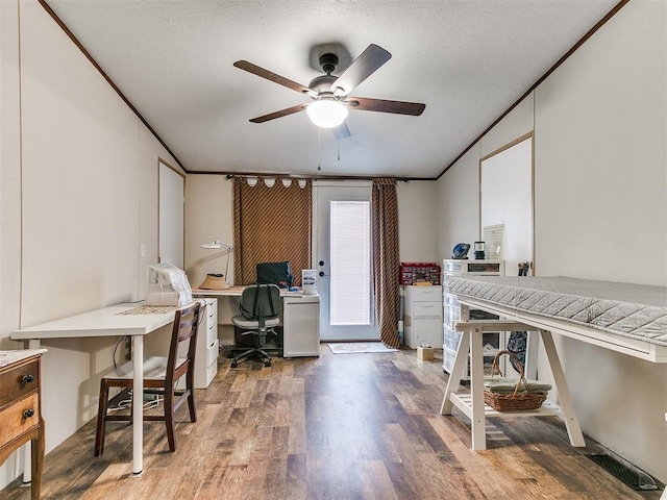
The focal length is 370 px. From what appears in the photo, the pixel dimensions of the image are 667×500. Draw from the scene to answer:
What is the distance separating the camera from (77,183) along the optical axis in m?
2.37

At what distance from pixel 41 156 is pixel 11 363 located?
3.92ft

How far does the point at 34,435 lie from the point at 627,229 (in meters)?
3.02

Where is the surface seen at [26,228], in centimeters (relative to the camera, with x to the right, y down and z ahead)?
(-157, -11, 190)

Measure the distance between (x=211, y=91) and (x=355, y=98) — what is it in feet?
4.27

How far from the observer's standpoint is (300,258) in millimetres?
4820

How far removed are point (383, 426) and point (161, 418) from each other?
135 cm

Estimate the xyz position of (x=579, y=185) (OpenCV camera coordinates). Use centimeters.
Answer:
(161, -42, 243)

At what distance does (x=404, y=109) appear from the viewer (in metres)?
2.43

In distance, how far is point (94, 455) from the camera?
6.78ft

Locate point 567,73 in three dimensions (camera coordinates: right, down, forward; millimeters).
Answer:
(1592, -1202, 2529)

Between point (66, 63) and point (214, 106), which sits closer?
point (66, 63)

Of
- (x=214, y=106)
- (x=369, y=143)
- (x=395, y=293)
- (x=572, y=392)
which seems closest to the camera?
(x=572, y=392)

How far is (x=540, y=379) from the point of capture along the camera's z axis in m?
2.85

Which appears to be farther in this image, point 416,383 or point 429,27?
point 416,383

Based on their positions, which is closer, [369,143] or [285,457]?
[285,457]

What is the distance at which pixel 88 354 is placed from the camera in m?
2.47

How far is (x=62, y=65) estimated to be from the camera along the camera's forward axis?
219cm

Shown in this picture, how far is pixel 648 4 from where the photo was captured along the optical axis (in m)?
1.93

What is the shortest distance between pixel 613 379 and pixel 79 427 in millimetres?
3290

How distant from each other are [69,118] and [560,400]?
3438 millimetres

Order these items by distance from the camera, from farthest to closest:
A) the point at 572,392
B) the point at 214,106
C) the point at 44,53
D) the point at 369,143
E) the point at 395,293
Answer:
the point at 395,293 → the point at 369,143 → the point at 214,106 → the point at 572,392 → the point at 44,53

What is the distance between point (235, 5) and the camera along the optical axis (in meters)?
2.11
